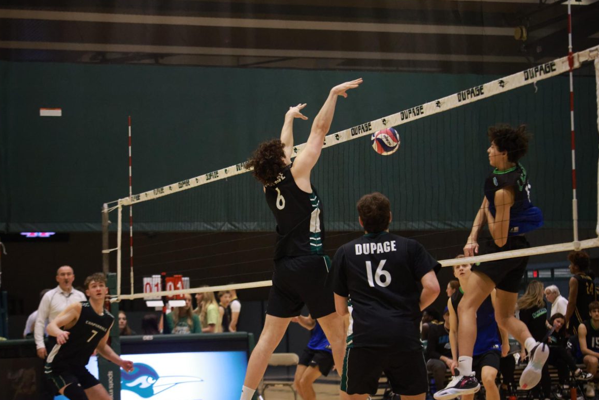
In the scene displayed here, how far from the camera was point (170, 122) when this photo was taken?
27.0 metres

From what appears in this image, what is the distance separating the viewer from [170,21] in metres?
27.2

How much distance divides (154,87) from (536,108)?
7.13 m

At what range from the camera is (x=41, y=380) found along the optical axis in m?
17.1

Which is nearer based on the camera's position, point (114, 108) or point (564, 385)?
point (564, 385)

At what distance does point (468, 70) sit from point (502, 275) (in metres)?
17.9

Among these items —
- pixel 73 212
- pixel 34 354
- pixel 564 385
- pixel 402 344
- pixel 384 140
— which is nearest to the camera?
pixel 402 344

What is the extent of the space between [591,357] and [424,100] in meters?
8.10

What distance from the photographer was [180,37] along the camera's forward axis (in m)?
27.4

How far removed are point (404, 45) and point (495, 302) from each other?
17.3 meters

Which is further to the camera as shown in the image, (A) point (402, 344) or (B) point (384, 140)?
(B) point (384, 140)

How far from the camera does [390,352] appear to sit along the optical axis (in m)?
8.28

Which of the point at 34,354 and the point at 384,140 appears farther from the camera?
the point at 34,354

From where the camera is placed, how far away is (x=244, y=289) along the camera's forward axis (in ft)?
126

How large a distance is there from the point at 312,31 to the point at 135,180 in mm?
4523

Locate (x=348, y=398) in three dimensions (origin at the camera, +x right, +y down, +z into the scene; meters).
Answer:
(0.30, 1.20, 8.75)

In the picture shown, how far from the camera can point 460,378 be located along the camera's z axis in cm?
996

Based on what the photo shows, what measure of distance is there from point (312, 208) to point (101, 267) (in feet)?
86.1

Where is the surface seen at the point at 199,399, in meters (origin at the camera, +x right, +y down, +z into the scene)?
(-1.22, 2.41, 17.53)

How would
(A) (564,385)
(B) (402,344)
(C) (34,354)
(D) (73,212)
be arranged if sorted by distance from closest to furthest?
(B) (402,344) < (C) (34,354) < (A) (564,385) < (D) (73,212)

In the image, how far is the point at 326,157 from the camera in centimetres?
2586

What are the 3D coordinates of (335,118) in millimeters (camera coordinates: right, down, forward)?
(678, -1532, 27376)

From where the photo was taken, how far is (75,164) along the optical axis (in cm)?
2629
